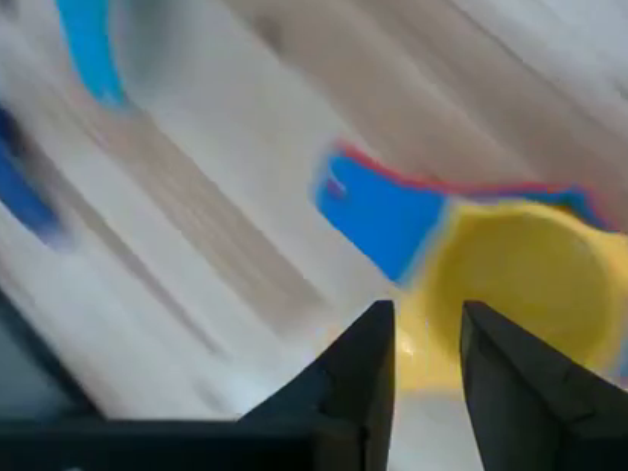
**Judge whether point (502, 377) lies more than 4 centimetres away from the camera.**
Yes

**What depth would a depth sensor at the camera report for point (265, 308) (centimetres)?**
31.0

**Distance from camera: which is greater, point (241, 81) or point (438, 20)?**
point (241, 81)

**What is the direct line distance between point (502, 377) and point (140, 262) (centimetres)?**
31.7

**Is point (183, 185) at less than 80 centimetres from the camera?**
Yes

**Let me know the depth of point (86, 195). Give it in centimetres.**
37.0

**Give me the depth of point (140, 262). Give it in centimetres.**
35.7

